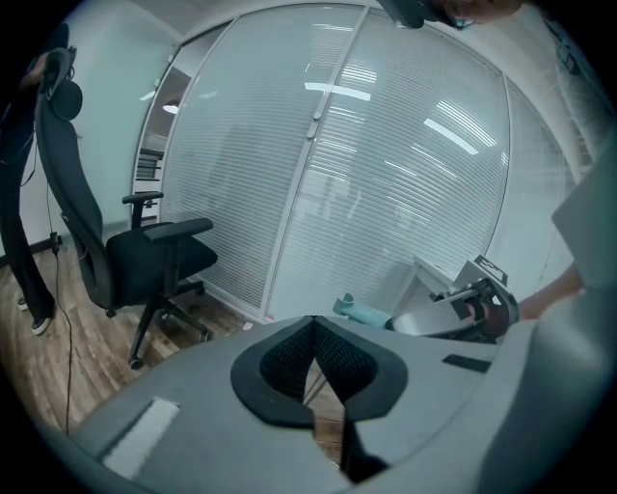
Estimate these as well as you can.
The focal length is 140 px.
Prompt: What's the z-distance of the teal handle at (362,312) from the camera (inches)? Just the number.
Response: 5.5

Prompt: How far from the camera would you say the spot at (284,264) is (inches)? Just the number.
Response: 29.7

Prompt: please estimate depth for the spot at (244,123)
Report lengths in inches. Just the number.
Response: 23.4

